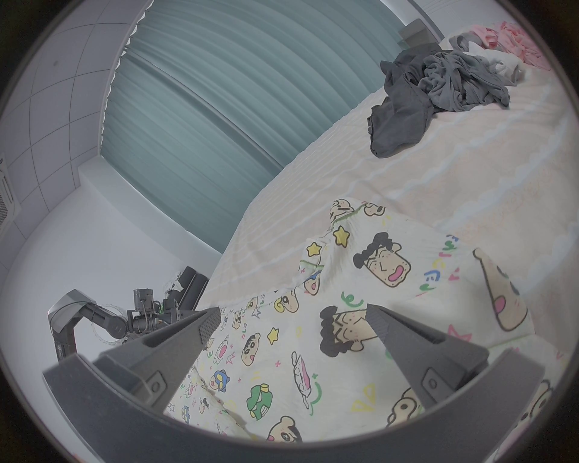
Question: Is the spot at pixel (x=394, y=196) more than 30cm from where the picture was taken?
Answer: No

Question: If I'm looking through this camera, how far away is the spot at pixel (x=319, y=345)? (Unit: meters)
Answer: 0.126m

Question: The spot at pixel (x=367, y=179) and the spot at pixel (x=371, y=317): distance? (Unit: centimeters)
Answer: 22.3cm

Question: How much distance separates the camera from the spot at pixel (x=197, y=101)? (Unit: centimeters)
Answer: 101.2cm

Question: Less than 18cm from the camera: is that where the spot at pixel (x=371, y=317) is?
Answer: Yes

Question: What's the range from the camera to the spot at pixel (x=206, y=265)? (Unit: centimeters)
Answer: 209.3cm

